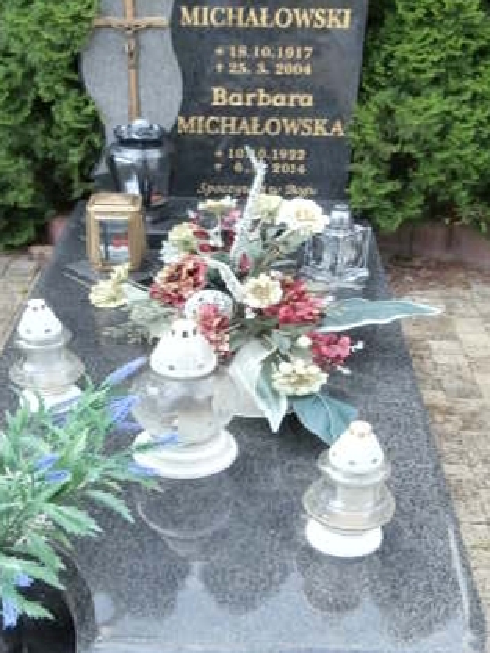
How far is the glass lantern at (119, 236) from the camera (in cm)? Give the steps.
Endpoints: (109, 191), (109, 270)
Real size ≈ 23.4 cm
Size in the image = 270 - 191 = 79 px
Focal length ≈ 690 px
Depth = focal length · real size / size in the image = 690 · 23.4 / 79 = 204.4 cm
